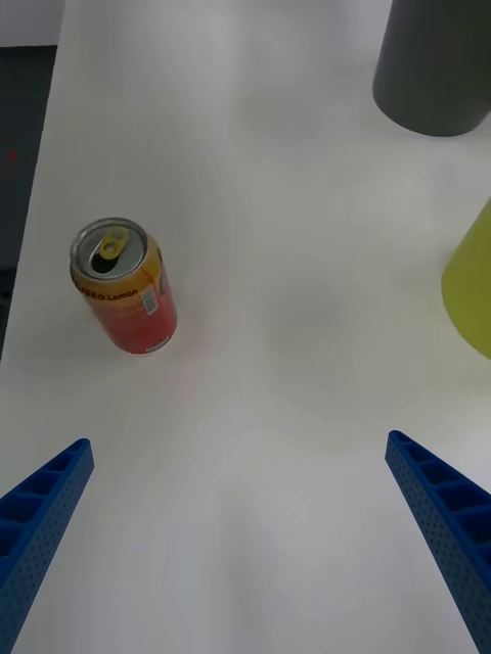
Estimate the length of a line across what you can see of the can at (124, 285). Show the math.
Real span ≈ 6.2 cm
Opposite edges: (91, 308), (161, 261)
Span in pixels = √((161 - 91)² + (308 - 261)²) = 84 px
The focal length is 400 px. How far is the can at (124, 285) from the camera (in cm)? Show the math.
Depth = focal length · real span / span in pixels = 400 · 6.2 / 84 = 29.5 cm
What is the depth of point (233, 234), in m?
0.44
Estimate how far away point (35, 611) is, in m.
0.28
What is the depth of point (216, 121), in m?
0.52
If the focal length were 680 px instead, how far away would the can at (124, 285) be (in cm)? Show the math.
Depth = focal length · real span / span in pixels = 680 · 6.2 / 84 = 50.2 cm
